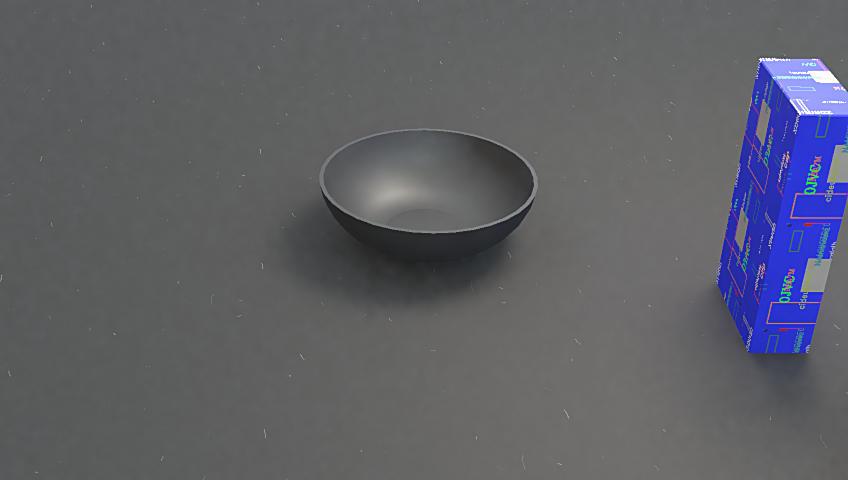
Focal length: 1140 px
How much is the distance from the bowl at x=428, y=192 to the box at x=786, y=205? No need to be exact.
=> 310 mm.
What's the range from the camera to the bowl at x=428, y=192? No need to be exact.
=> 925 mm.
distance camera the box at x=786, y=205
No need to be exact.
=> 707 mm.
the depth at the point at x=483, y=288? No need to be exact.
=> 825 mm.
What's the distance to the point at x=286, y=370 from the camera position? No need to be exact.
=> 738 mm.
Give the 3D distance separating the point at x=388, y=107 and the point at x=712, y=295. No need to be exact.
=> 389 mm.
